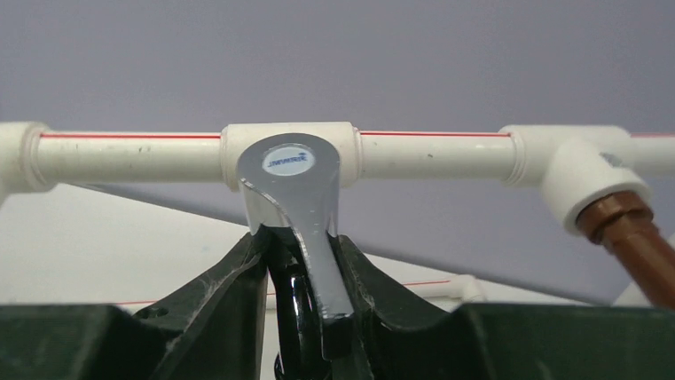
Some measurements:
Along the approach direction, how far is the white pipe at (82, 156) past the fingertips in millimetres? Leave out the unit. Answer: 50
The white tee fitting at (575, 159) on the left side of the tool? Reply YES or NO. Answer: NO
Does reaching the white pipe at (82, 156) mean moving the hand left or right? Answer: left
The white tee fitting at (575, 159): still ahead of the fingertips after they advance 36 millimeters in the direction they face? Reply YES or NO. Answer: YES
